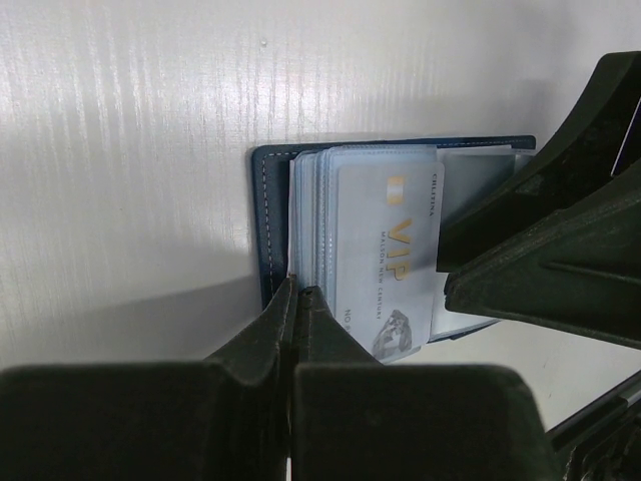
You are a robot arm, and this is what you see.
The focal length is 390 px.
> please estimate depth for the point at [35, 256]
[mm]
I'd say 110 mm.
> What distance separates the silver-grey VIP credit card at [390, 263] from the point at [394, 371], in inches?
5.2 in or so.
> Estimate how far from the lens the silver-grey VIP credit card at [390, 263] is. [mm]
Estimated at 164 mm.
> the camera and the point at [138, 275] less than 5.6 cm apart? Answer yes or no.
No.
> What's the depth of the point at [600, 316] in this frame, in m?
0.143 m or so.
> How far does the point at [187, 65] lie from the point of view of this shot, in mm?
Around 121 mm.
